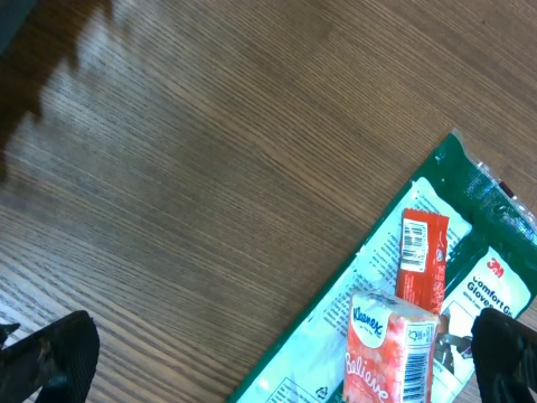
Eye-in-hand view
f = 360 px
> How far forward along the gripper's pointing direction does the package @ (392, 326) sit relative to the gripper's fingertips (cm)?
about 7.1 cm
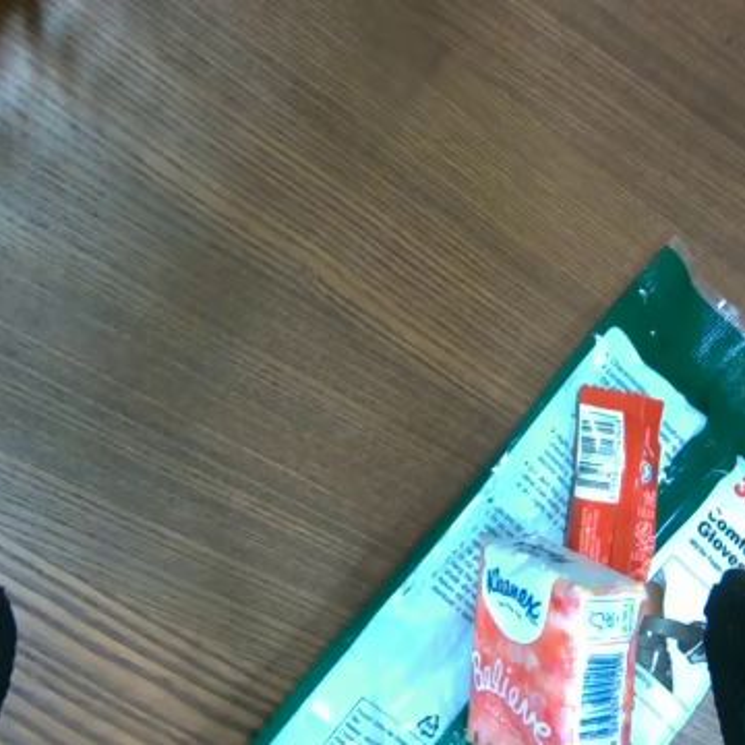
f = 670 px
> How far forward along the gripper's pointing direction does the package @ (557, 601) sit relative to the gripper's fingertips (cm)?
about 7.1 cm
